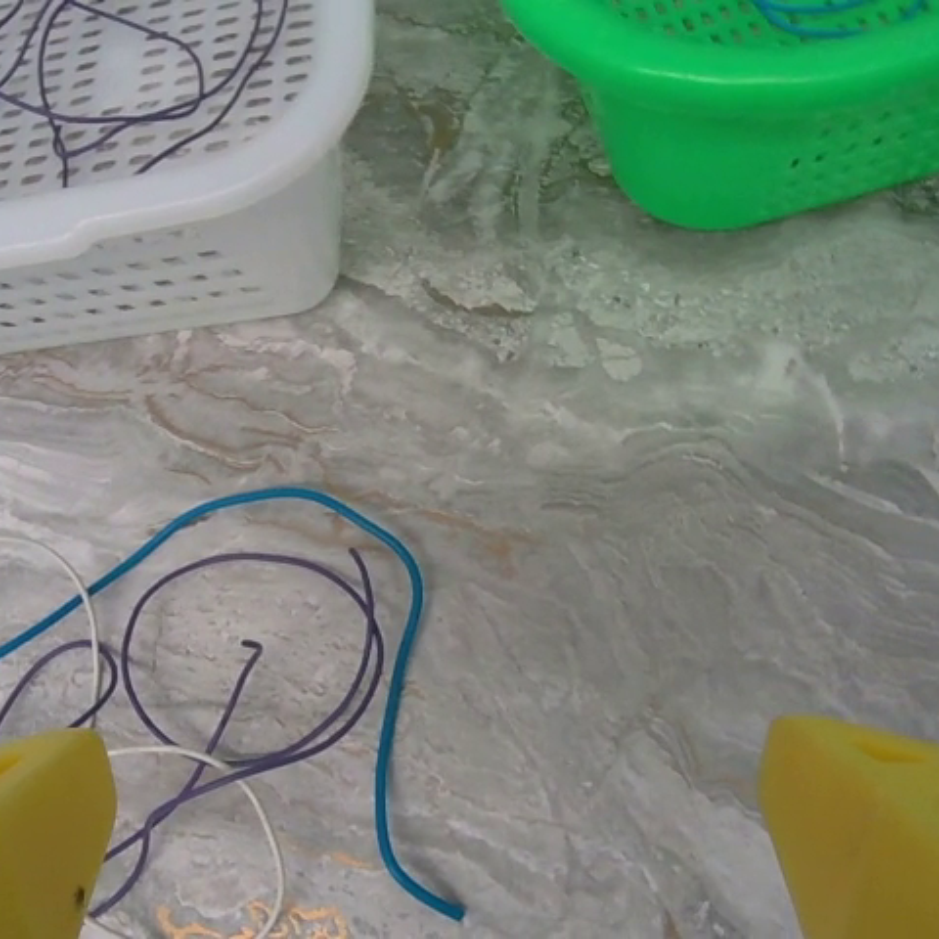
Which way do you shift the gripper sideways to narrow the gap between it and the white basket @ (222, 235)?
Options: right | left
left
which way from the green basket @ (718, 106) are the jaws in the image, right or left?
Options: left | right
left
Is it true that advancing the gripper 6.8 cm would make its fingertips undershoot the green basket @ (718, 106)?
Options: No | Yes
Yes
